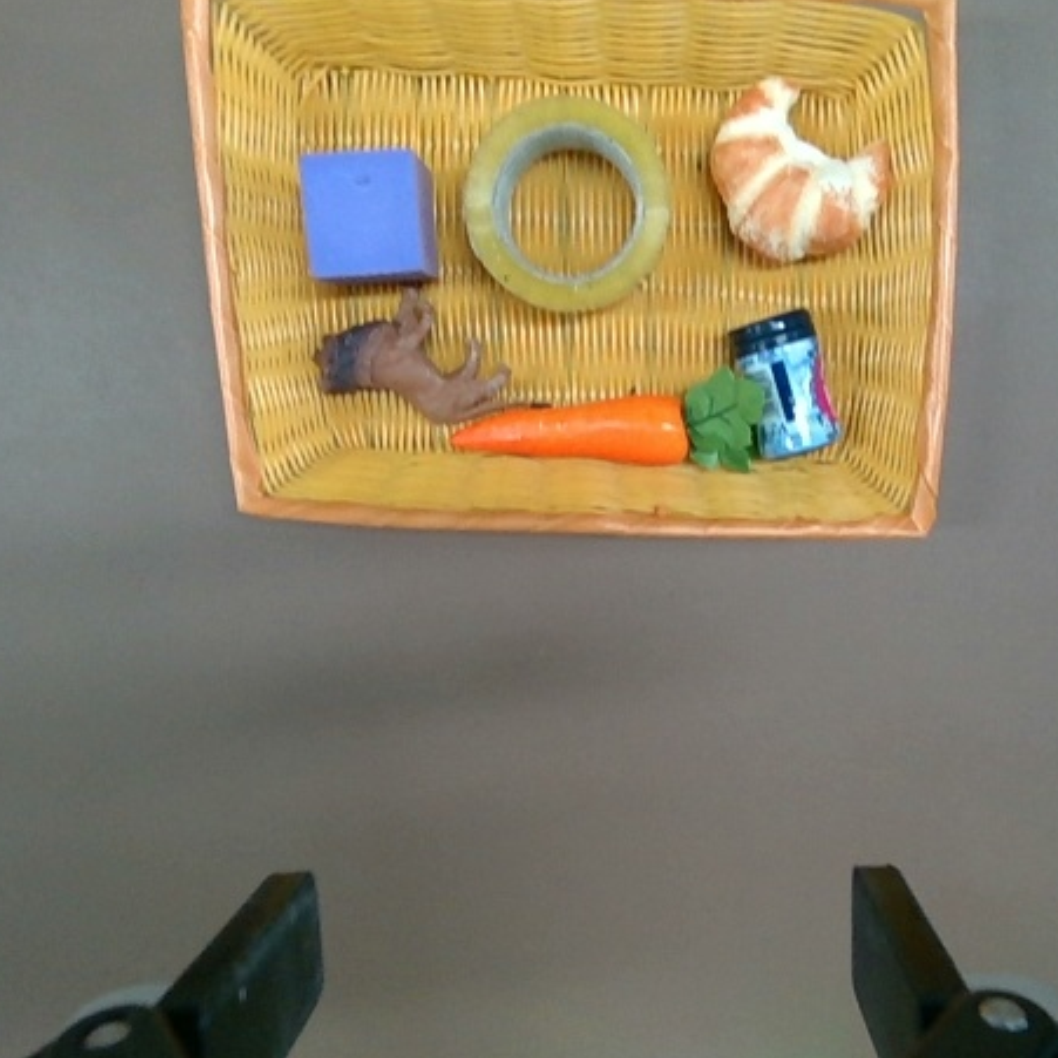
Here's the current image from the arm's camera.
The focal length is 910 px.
1. From the camera's view, can you rule out the croissant at pixel 801,202 being to the left of the tape at pixel 557,125?
(A) no
(B) yes
(B)
2. Would cropping away the left half of this picture keep the part of the yellow tray at pixel 296,69 in view?
(A) no
(B) yes
(A)
